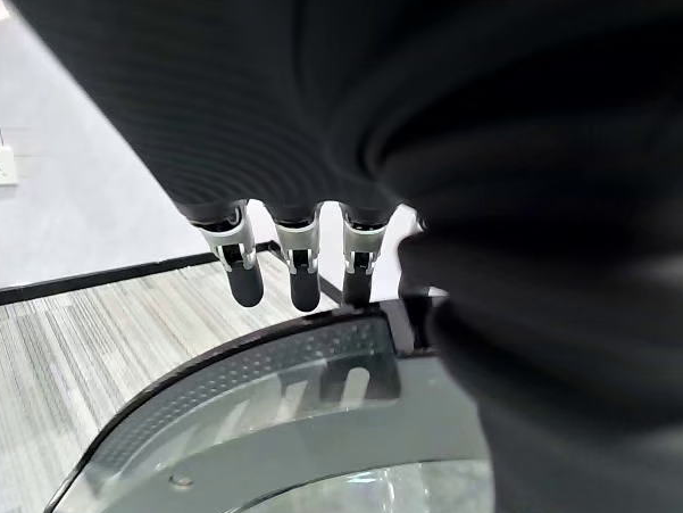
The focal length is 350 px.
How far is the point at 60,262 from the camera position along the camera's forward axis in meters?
0.854

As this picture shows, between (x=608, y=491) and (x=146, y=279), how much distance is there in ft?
3.096

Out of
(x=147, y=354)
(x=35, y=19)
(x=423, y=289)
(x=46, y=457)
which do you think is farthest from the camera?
(x=147, y=354)

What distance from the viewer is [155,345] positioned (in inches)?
29.11

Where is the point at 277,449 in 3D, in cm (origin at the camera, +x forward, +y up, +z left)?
(13.8, -7.6, 2.5)

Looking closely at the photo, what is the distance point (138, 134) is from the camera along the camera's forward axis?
0.075 m

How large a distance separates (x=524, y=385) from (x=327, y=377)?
75mm

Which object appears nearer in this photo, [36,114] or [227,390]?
[227,390]

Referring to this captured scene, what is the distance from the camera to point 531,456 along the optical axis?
0.079 meters

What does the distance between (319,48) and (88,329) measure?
0.871 m

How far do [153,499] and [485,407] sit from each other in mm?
139

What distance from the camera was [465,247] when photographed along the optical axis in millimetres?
67

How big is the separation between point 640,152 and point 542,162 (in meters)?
0.012

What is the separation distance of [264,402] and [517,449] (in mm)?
87

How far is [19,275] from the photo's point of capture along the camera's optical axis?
805mm

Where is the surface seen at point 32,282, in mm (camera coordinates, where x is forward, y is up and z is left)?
(798, -58, 664)

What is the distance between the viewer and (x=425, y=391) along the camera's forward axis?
0.129 metres

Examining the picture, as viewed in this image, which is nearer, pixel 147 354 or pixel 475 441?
pixel 475 441

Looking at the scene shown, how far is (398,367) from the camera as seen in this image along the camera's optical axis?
12.7 centimetres

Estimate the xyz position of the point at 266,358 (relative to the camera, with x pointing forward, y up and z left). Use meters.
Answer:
(0.127, -0.037, 0.027)

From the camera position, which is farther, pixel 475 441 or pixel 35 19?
pixel 475 441

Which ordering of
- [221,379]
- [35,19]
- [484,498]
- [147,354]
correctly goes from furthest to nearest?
1. [147,354]
2. [484,498]
3. [221,379]
4. [35,19]

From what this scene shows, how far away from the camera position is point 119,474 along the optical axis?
0.460 feet
